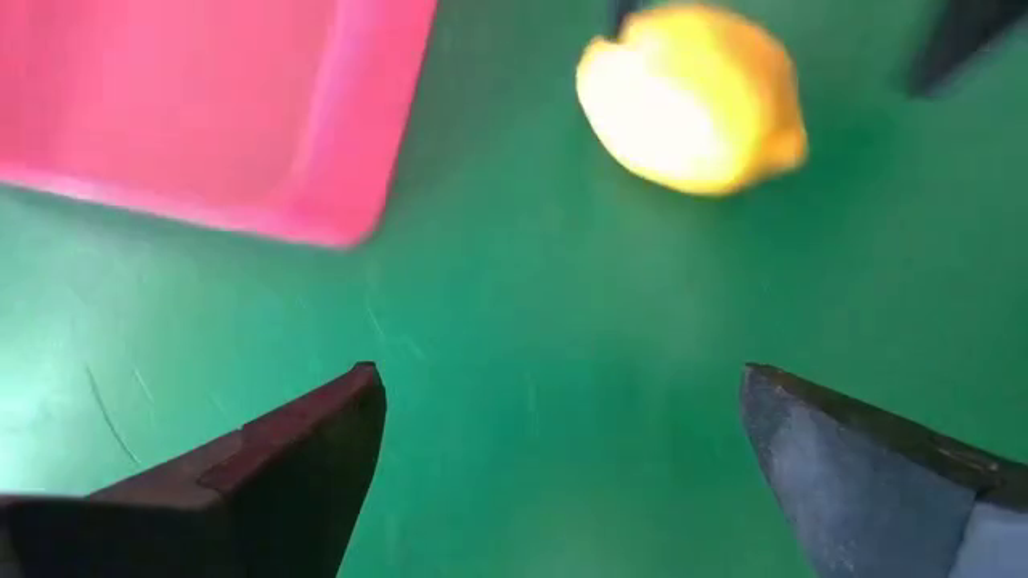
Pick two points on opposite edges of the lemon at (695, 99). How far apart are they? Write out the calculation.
Physical size ≈ 5.9 cm
Edges: (591, 127), (796, 73)
Apparent size = sqrt((796 - 591)^2 + (127 - 73)^2) = 212 px
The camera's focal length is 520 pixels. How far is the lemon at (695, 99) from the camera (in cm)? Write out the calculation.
Distance = focal length * physical size / apparent size = 520 * 5.9 / 212 = 14.5 cm
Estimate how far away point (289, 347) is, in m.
0.205
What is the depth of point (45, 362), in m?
0.223
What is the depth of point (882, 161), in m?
0.178
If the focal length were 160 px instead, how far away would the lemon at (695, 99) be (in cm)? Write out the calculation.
Distance = focal length * physical size / apparent size = 160 * 5.9 / 212 = 4.5 cm
